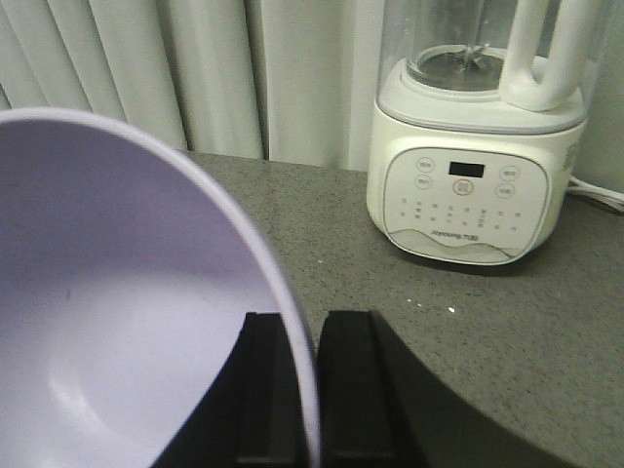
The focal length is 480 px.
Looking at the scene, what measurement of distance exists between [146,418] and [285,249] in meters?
0.41

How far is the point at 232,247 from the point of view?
0.14 metres

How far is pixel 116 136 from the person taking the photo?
0.374ft

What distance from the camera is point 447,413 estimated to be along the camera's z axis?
7.4 cm

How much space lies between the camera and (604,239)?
0.55 m

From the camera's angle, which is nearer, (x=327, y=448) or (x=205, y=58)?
(x=327, y=448)

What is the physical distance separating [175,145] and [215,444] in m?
0.75

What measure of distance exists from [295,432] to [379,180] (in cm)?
42.5

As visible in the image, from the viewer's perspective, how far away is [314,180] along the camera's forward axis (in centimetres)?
68.1

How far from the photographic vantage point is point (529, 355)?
429mm

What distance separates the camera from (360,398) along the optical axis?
87mm

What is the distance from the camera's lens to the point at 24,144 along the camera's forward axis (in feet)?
0.40

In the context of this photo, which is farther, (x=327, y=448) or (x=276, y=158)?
(x=276, y=158)

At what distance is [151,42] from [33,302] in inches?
23.71

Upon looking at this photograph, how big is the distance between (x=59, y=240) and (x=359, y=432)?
0.380 feet

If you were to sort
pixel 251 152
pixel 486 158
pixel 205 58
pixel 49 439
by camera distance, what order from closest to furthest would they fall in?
1. pixel 49 439
2. pixel 486 158
3. pixel 205 58
4. pixel 251 152

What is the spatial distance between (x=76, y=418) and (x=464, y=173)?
14.50 inches

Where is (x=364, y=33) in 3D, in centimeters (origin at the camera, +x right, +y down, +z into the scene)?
(6.1, -22.1, 58.4)

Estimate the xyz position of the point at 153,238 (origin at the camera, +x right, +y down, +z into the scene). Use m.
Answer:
(-0.048, 0.006, 0.147)

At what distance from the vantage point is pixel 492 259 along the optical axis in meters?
0.49

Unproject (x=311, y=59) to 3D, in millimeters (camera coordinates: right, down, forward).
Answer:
(-2, -204, 628)

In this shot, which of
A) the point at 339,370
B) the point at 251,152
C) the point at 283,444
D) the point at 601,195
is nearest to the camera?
the point at 283,444
